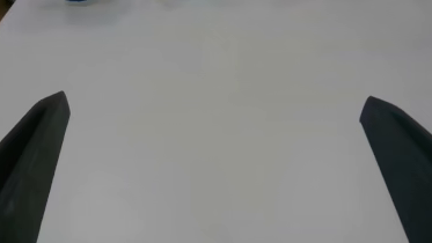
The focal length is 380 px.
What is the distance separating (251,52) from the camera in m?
0.399

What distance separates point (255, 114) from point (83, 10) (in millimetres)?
290

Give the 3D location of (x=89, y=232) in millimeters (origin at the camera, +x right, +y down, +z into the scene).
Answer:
(-85, 74, 244)

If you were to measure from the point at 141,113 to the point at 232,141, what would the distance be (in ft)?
0.289

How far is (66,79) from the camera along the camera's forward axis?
0.368 meters

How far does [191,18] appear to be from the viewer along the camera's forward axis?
45.4cm

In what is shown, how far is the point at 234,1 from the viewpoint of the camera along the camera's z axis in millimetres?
485

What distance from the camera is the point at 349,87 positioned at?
0.355m

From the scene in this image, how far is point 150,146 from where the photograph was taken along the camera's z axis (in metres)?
0.301

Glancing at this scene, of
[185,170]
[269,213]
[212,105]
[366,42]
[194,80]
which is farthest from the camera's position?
[366,42]

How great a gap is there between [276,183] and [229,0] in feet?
0.967

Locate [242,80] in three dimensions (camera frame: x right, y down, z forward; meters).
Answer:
(0.025, -0.040, 0.365)

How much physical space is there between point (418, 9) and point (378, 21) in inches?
2.26

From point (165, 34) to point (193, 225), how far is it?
25.3cm

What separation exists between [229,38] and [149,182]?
0.209 metres

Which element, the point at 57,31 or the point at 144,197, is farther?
the point at 57,31

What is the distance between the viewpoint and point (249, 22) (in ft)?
1.458

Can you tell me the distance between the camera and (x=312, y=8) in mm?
467

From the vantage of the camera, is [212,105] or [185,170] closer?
[185,170]

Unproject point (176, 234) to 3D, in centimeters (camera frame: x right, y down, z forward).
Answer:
(-2.6, 7.4, 24.4)

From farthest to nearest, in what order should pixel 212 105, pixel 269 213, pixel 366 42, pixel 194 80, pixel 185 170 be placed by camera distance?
pixel 366 42
pixel 194 80
pixel 212 105
pixel 185 170
pixel 269 213

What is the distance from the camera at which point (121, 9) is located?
476 millimetres

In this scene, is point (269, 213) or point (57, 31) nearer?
point (269, 213)
